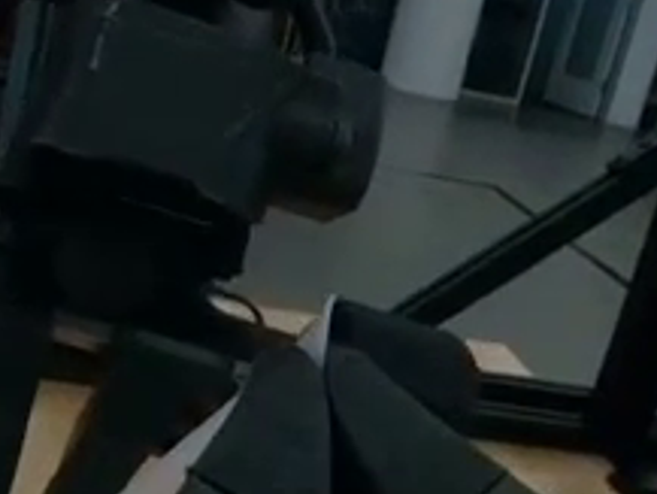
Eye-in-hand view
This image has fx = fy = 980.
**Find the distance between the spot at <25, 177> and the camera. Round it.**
8 inches.

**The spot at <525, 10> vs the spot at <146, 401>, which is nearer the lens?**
The spot at <146, 401>.

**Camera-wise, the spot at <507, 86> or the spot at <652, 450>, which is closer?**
The spot at <652, 450>.

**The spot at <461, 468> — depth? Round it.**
3 inches.

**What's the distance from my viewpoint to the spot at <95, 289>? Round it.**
9 inches.

